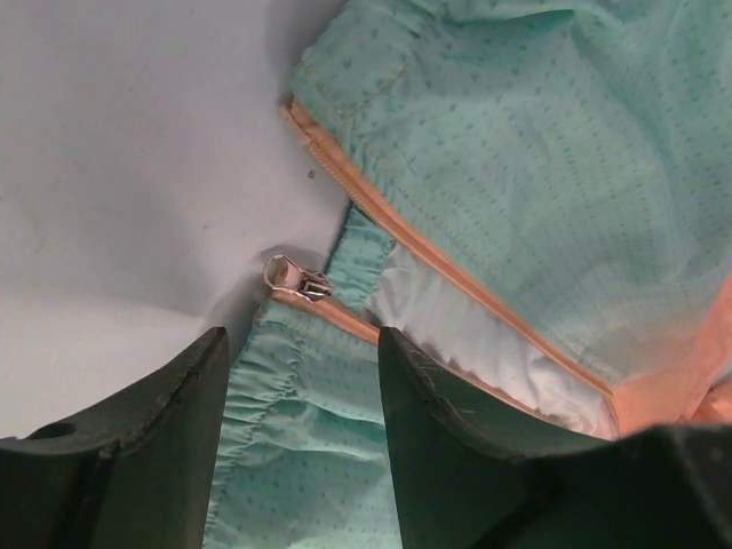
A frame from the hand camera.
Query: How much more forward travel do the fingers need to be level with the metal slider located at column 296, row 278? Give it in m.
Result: I'd say 0.021 m.
